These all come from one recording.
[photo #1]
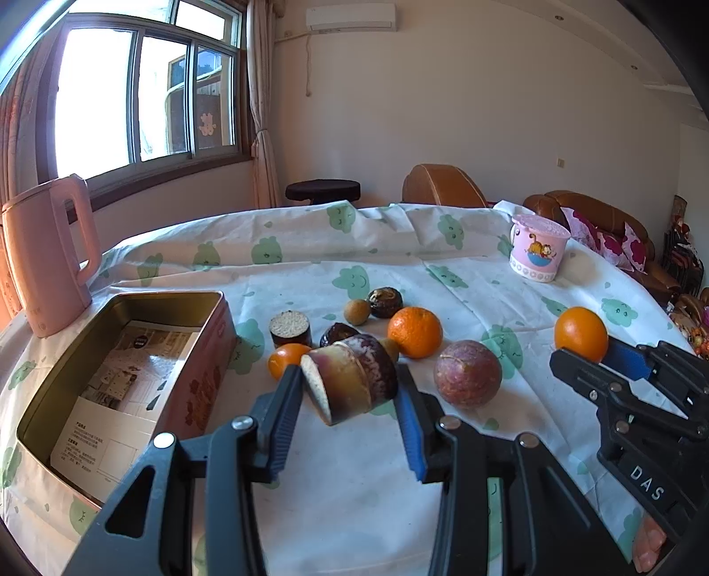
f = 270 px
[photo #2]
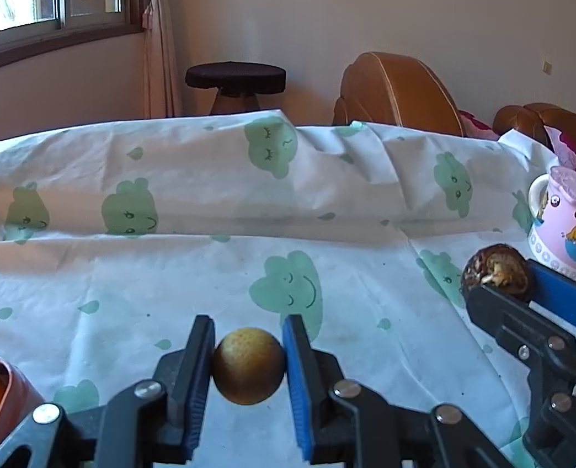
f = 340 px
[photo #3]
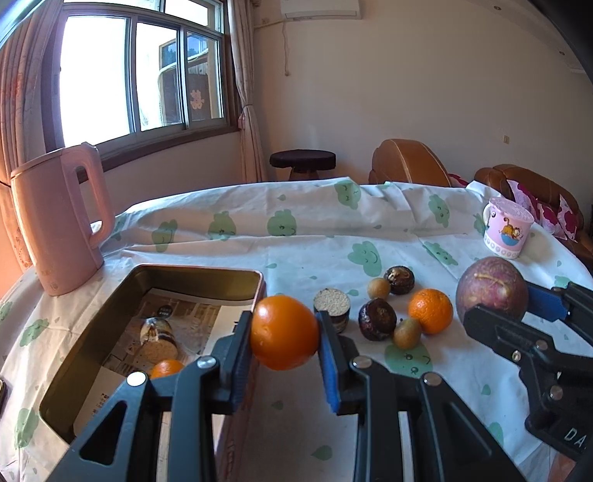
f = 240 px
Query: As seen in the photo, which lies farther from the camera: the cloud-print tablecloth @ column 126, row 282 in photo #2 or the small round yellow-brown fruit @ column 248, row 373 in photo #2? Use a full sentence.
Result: Measured from the camera, the farther of the cloud-print tablecloth @ column 126, row 282 in photo #2 and the small round yellow-brown fruit @ column 248, row 373 in photo #2 is the cloud-print tablecloth.
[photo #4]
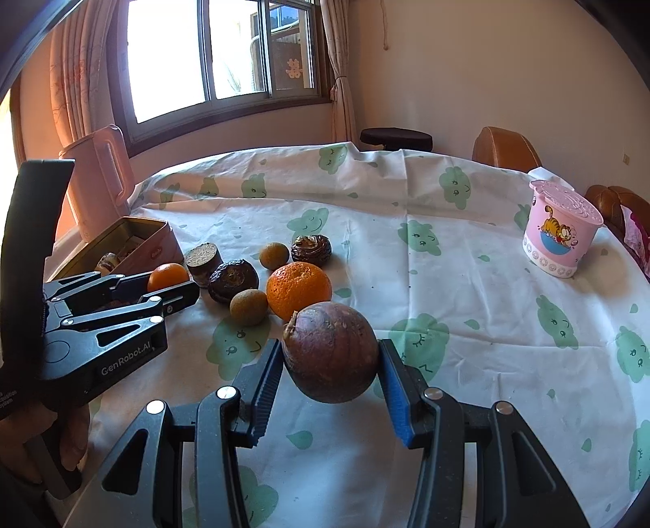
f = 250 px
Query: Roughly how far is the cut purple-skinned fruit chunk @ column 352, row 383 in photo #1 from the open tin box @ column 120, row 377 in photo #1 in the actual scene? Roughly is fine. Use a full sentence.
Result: distance from the cut purple-skinned fruit chunk @ column 352, row 383 in photo #1 to the open tin box @ column 120, row 377 in photo #1 is roughly 23 cm
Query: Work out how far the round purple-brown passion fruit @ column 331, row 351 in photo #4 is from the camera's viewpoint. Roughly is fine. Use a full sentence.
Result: The scene depth at the round purple-brown passion fruit @ column 331, row 351 in photo #4 is 10 cm.
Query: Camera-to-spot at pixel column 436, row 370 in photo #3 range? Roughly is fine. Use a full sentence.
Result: From where the picture was taken, the spot at pixel column 436, row 370 in photo #3 is about 15 cm away.
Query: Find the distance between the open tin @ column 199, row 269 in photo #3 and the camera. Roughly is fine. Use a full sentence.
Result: The photo places the open tin @ column 199, row 269 in photo #3 at a depth of 21 cm.
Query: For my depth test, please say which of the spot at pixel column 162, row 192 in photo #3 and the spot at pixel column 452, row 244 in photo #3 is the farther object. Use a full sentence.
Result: Given the spot at pixel column 162, row 192 in photo #3 and the spot at pixel column 452, row 244 in photo #3, the farther one from the lens is the spot at pixel column 162, row 192 in photo #3.
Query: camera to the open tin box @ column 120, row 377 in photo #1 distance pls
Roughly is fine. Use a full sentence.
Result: The z-distance from the camera to the open tin box @ column 120, row 377 in photo #1 is 18 cm.
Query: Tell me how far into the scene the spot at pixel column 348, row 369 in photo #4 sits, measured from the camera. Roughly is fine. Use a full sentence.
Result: Relative to the camera, the spot at pixel column 348, row 369 in photo #4 sits at a depth of 10 cm.
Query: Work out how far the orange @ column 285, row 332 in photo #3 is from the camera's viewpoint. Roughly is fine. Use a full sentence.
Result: The orange @ column 285, row 332 in photo #3 is at a depth of 9 cm.
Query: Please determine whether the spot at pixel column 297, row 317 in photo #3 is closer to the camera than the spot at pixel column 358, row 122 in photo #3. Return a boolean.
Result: True
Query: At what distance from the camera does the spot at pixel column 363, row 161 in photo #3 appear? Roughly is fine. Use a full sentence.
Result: The depth of the spot at pixel column 363, row 161 in photo #3 is 231 cm.
